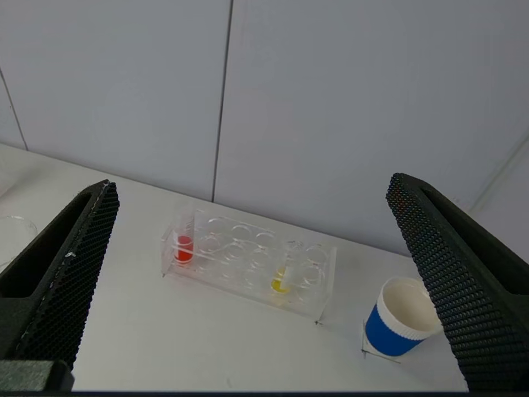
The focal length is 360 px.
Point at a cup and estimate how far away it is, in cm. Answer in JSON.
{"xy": [402, 323], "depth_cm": 41.3}
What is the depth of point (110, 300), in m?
0.49
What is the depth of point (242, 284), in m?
0.52
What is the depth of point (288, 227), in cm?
62.3
